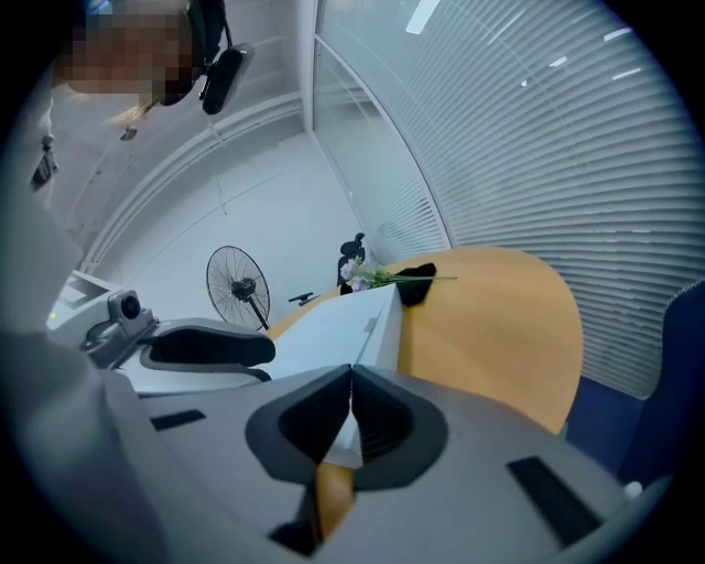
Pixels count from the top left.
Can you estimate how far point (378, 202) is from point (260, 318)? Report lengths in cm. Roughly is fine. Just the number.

138

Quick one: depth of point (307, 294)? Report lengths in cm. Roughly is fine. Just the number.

155

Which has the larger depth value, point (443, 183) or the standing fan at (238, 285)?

standing fan at (238, 285)

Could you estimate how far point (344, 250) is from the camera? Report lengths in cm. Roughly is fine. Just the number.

159

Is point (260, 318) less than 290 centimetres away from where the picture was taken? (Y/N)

Y.

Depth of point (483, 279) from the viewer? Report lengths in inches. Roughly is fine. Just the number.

12

